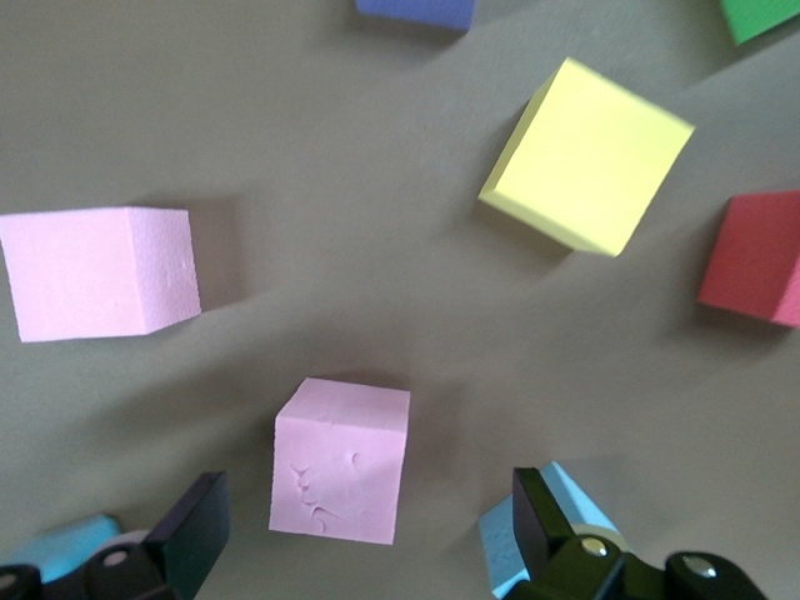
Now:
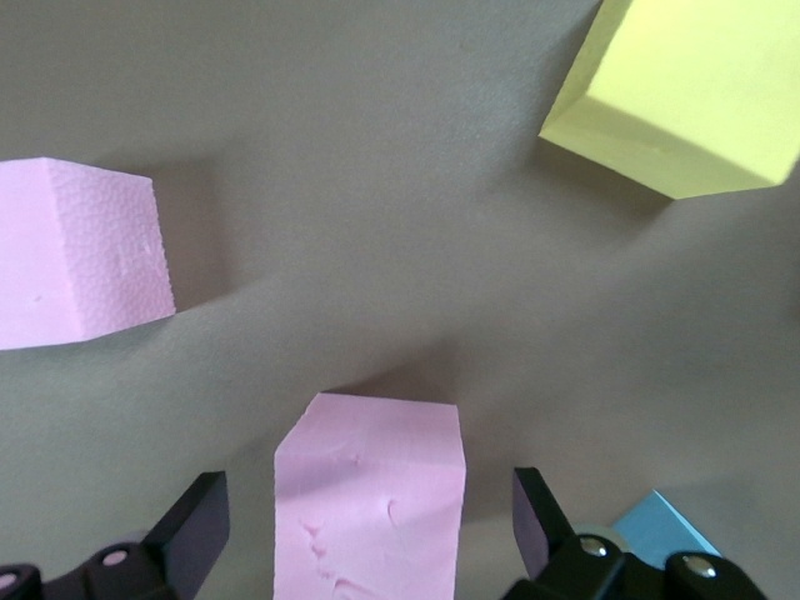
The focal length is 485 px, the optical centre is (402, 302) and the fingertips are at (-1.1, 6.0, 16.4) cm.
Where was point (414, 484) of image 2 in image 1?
[371, 443]
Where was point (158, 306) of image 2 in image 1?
[190, 308]
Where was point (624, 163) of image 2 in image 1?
[535, 224]
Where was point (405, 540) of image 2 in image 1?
[363, 481]
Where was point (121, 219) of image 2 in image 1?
[168, 244]
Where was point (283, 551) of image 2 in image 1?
[278, 486]
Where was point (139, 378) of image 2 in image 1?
[170, 360]
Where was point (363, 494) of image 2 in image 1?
[335, 448]
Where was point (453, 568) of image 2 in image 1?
[395, 501]
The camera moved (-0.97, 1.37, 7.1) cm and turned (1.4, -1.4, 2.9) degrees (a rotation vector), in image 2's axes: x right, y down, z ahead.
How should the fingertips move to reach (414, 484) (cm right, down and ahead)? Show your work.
In image 1: (371, 443)
Lens distortion: small
Corrected for the turn = (371, 443) rotated by (-1.4, 1.4, -2.9) degrees = (390, 457)
Parallax in y = 457 - 484 = -27 px
Pixels from centre = 457 - 302 = 155 px
Depth = (focal length * move down - pixels from centre * move ahead) / parallax = (485 * 1.37 - 155 * 7.1) / (-27) = (664.45 - 1100.5) / (-27) = -436.05 / (-27) = 16.2 cm
Right of the camera = (x - centre x) * depth / focal length = (414 - 402) * 16.2 / 485 = 0.4 cm
Down from the camera = (y - centre y) * depth / focal length = (484 - 302) * 16.2 / 485 = 6.1 cm
Offset = (right, down, depth) - fingertips = (0.4, 6.1, 16.2) - (-1.1, 6.0, 16.4) = (1.5, 0.1, -0.2) cm
Between the fingers? yes
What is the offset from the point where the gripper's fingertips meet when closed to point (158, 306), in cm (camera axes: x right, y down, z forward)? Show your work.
In image 1: (190, 308)
Lens distortion: small
Corrected for the turn = (190, 308) rotated by (-1.4, 1.4, -2.9) degrees = (205, 330)
Parallax in x = 205 - 158 = 47 px
Pixels from centre = 205 - 402 = -197 px
Depth = (focal length * move right - pixels from centre * move ahead) / parallax = (485 * (-0.97) - (-197) * 7.1) / 47 = (-470.45 - (-1398.7)) / 47 = 928.25 / 47 = 19.8 cm
Right of the camera = (x - centre x) * depth / focal length = (158 - 402) * 19.8 / 485 = -10.0 cm
Down from the camera = (y - centre y) * depth / focal length = (306 - 302) * 19.8 / 485 = 0.2 cm
Offset = (right, down, depth) - fingertips = (-10.0, 0.2, 19.8) - (-1.1, 6.0, 16.4) = (-8.9, -5.8, 3.4) cm
Between the fingers? no
